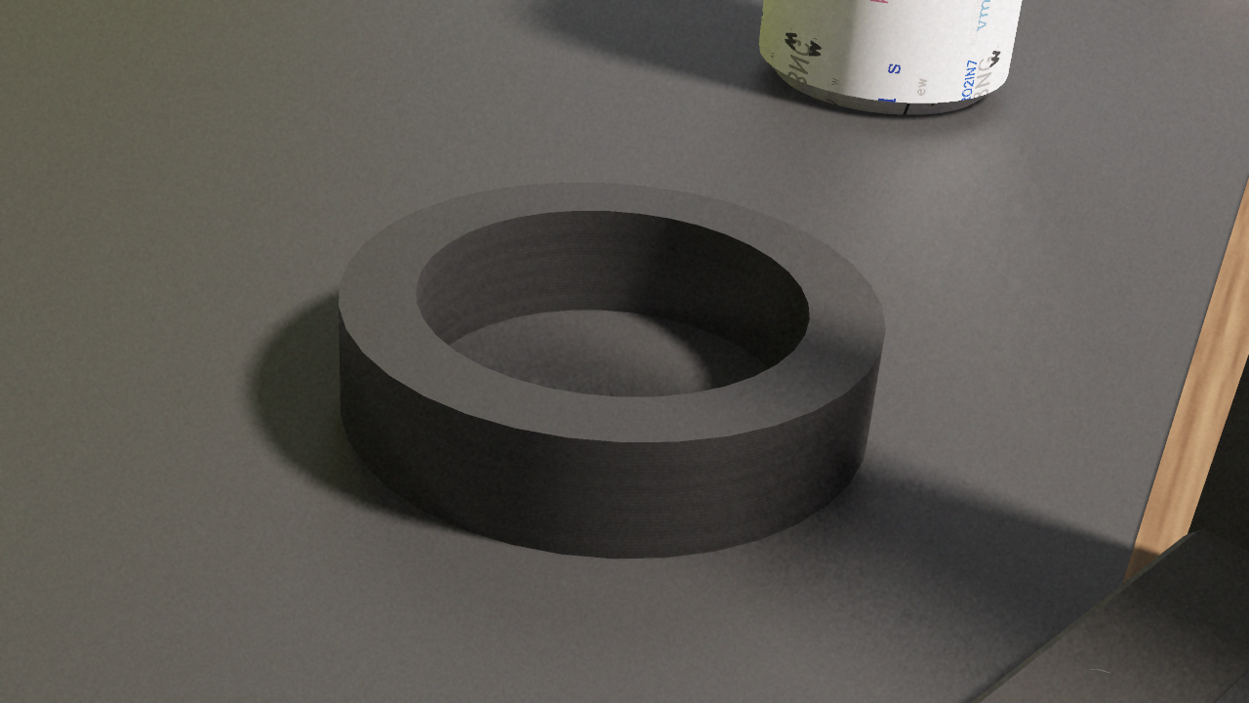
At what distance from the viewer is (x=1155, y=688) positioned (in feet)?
0.835

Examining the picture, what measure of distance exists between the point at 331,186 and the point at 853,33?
0.505 feet

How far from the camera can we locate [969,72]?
0.481m

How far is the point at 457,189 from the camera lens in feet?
1.387

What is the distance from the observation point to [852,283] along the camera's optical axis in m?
0.339

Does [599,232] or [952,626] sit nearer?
[952,626]

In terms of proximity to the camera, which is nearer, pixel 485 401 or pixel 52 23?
pixel 485 401

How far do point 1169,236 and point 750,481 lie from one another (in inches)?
7.21

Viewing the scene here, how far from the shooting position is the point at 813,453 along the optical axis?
0.988 ft

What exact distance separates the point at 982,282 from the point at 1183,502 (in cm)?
9.1

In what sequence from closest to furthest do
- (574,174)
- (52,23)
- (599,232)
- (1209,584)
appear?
(1209,584)
(599,232)
(574,174)
(52,23)

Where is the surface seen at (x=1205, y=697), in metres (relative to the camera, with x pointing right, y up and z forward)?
(0.087, -0.052, 0.253)

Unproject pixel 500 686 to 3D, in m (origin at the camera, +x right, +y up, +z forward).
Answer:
(-0.019, -0.052, 0.264)

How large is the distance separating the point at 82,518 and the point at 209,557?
0.083 feet

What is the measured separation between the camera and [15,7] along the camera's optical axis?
1.694 feet

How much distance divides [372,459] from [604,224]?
81 millimetres

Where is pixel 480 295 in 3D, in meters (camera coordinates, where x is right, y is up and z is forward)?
(-0.030, 0.012, 0.358)

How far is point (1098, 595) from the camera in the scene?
0.295 m

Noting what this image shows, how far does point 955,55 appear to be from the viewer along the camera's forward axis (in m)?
0.475

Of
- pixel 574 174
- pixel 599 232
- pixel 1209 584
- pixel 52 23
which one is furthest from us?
pixel 52 23

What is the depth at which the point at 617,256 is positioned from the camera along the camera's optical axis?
366mm

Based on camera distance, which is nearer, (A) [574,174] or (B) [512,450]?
(B) [512,450]

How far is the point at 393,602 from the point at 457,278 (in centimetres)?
9.0
